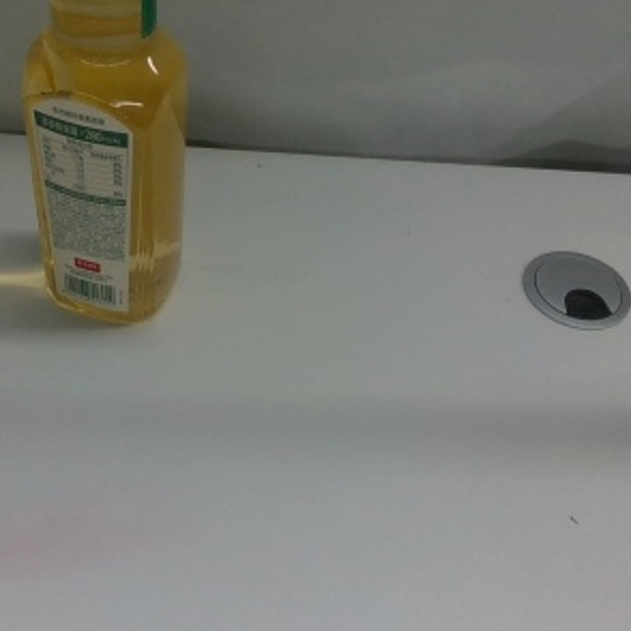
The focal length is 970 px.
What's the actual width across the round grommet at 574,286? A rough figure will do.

about 55 millimetres

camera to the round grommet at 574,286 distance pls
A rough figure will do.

about 511 millimetres

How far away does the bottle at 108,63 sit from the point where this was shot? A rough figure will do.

about 373 millimetres

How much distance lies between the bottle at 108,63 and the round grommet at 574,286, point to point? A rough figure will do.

about 279 millimetres

